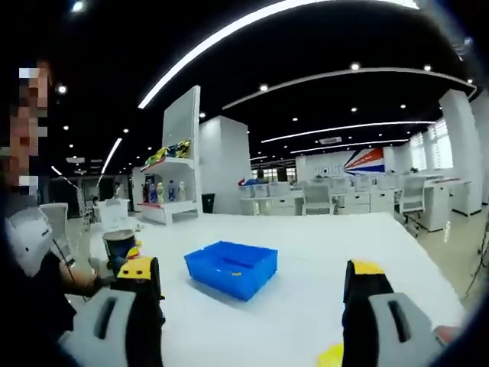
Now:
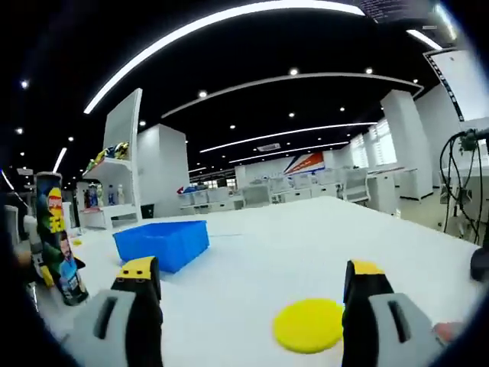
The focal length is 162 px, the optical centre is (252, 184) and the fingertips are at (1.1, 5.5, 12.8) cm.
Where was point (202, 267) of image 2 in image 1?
[269, 295]
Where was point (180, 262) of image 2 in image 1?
[251, 289]
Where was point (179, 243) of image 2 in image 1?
[252, 272]
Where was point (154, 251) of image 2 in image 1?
[227, 278]
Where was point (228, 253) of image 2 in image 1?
[292, 280]
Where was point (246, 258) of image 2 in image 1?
[308, 290]
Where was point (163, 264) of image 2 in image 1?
[235, 291]
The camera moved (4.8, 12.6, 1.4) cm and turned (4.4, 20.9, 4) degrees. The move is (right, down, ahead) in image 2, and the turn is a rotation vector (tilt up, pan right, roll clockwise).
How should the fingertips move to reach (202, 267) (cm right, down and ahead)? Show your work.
Match in image 1: (269, 295)
Lens distortion: too large to triangulate
Depth by eye ≈ 27.6 cm
Right of the camera ≈ -10.0 cm
Down from the camera ≈ 16.5 cm
Offset = (right, down, depth) − fingertips = (-10.0, 16.5, 27.6) − (1.1, 5.5, 12.8) = (-11.1, 11.0, 14.8) cm
Is that point where the fingertips would close? no
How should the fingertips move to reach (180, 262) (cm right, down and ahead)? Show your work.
Match in image 1: (251, 289)
Lens distortion: too large to triangulate
Depth by eye ≈ 27.1 cm
Right of the camera ≈ -14.4 cm
Down from the camera ≈ 15.7 cm
Offset = (right, down, depth) − fingertips = (-14.4, 15.7, 27.1) − (1.1, 5.5, 12.8) = (-15.5, 10.2, 14.3) cm
Is that point where the fingertips would close? no
